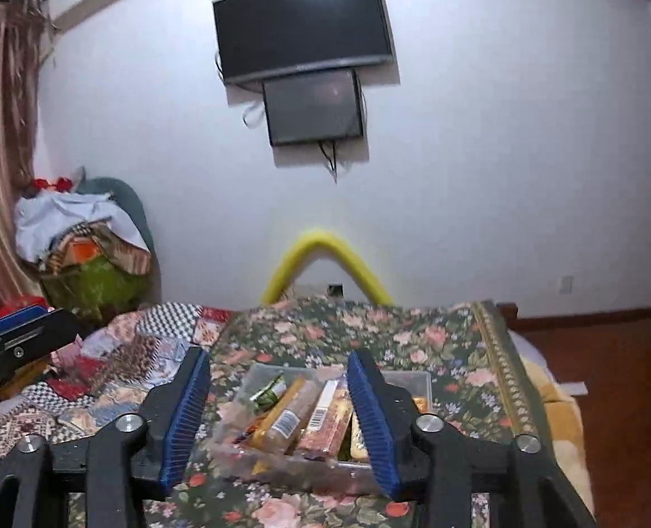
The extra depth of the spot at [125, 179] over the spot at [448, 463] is 1.5 m.
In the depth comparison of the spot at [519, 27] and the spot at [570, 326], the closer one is the spot at [519, 27].
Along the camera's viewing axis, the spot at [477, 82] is 1.2 m out.
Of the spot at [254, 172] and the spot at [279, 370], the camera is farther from the spot at [254, 172].
